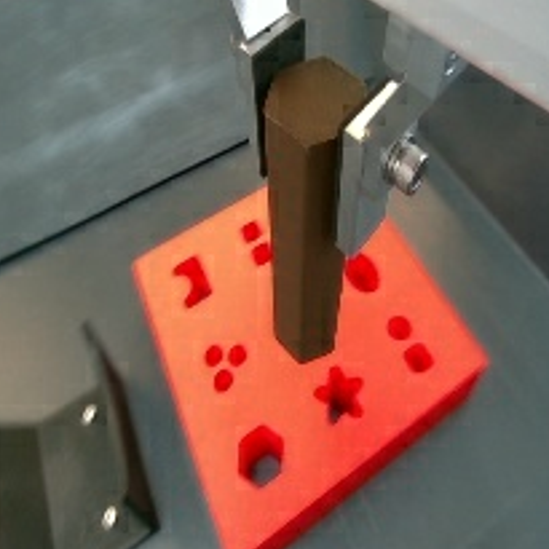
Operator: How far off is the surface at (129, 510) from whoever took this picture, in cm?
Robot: 29.2
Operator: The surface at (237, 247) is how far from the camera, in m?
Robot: 0.404
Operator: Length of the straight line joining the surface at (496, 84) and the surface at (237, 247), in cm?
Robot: 28.8
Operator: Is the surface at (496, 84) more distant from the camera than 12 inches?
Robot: Yes
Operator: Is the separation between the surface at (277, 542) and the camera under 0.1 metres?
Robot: No
